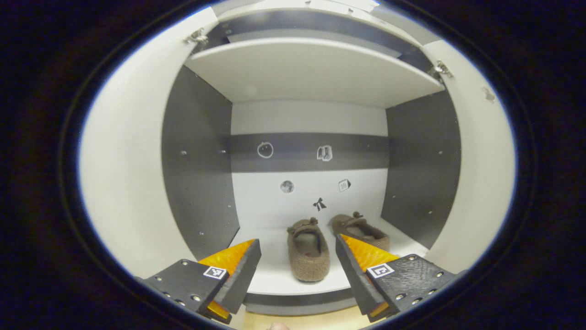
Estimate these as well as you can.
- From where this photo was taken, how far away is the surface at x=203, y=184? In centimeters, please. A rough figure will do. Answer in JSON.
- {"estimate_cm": 24}
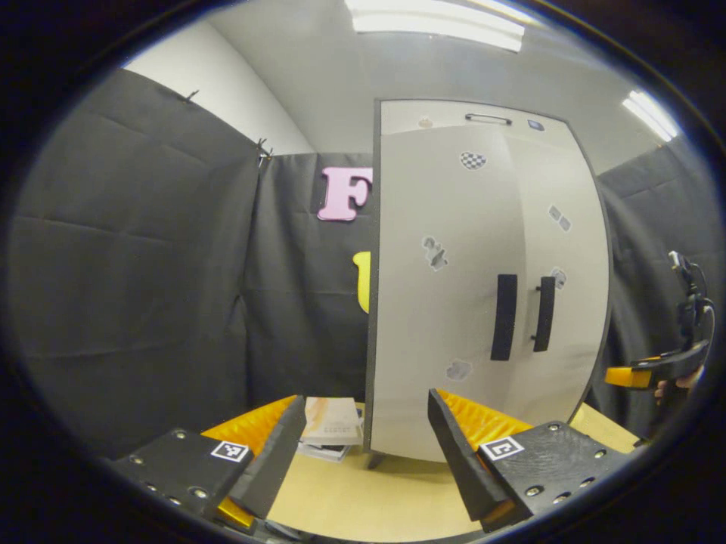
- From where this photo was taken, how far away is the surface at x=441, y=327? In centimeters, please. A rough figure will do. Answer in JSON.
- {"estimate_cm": 42}
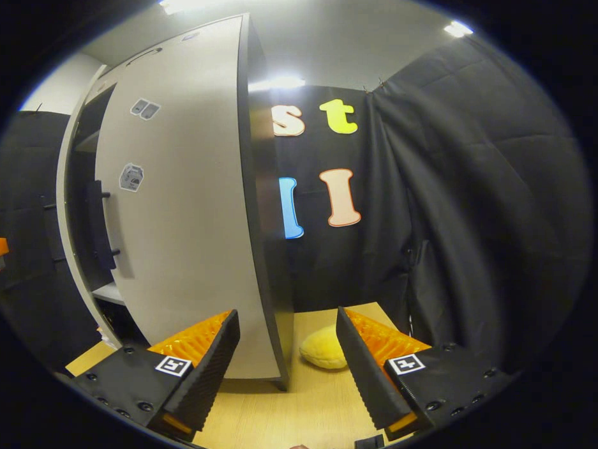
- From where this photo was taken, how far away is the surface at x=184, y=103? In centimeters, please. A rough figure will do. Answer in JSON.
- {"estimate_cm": 20}
